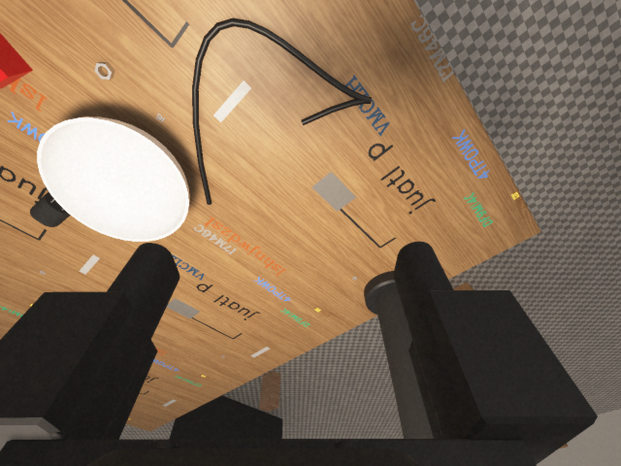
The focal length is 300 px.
nearest to cam (the bowl located at (114, 178)|the nut located at (102, 73)) = the nut
the plug located at (49, 212) z distance from camera = 0.34m
measured depth of point (350, 217) = 0.39m
additional distance point (158, 328) beyond point (84, 210) = 0.19m
depth at point (395, 177) = 0.35m
closest between point (608, 97) and point (307, 293) = point (307, 293)
